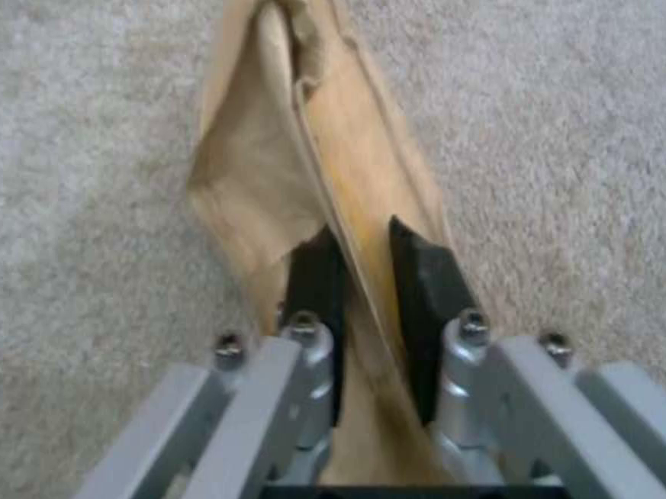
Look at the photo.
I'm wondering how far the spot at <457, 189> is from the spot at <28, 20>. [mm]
Around 180 millimeters.
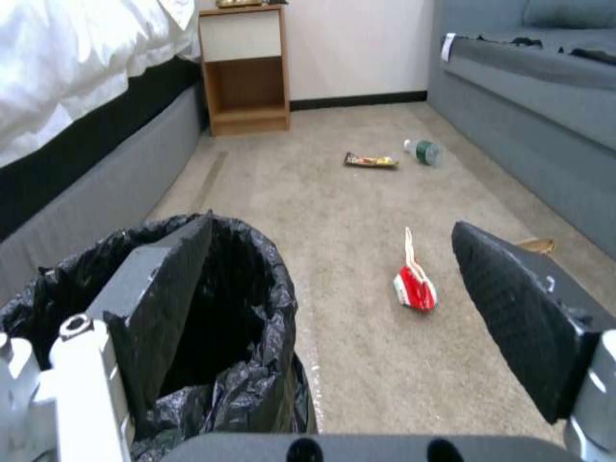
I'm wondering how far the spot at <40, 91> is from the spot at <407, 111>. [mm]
Around 1624 millimeters.
